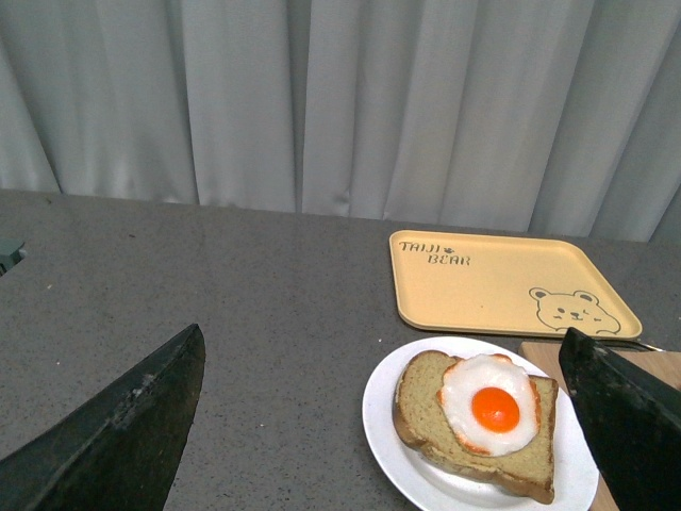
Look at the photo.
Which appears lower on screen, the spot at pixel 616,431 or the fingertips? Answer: The spot at pixel 616,431 is lower in the photo.
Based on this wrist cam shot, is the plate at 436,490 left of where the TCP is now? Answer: No
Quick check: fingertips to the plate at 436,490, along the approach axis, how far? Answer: Roughly 11.8 centimeters ahead of the tips.
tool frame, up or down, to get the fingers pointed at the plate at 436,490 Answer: Move the gripper down.
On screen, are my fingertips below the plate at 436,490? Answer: No.
